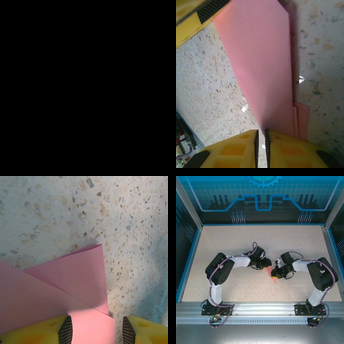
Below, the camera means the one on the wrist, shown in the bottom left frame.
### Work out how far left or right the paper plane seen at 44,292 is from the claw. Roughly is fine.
Estimate: 1 in to the left.

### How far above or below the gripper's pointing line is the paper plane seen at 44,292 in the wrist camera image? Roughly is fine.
Just 1 in up.

